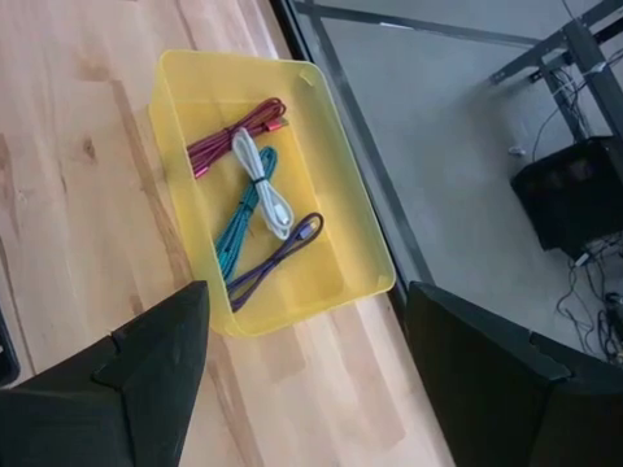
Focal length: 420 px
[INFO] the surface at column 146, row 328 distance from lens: 0.07m.
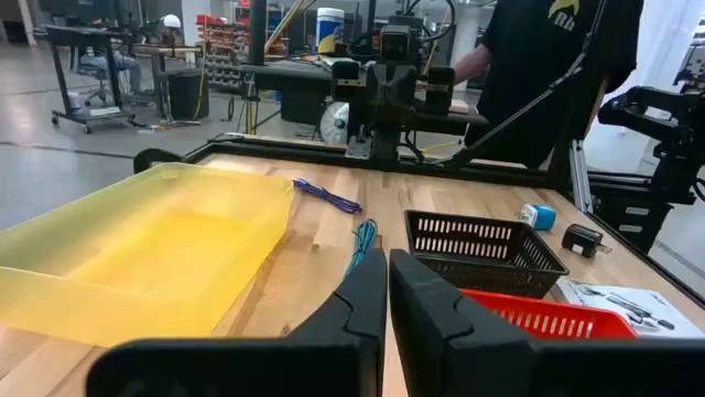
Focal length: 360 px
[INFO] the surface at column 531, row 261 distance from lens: 0.42m.
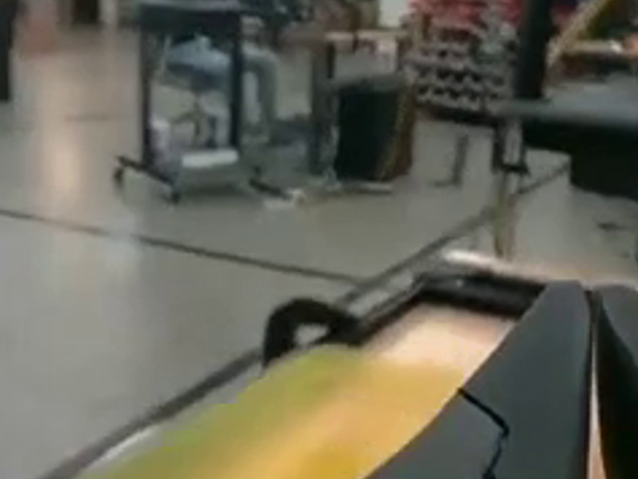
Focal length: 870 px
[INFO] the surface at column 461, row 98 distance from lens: 4.90m.
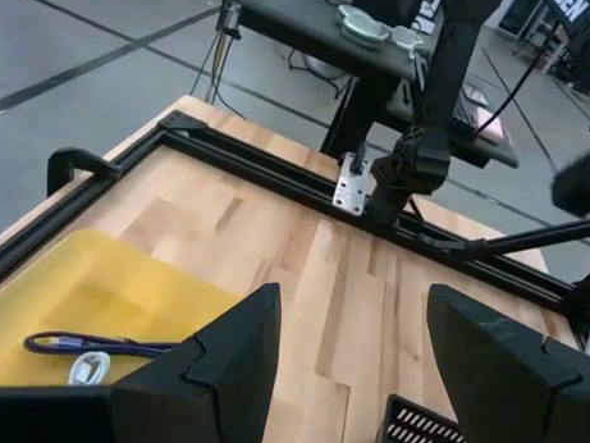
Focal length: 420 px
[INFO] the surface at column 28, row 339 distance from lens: 0.37m.
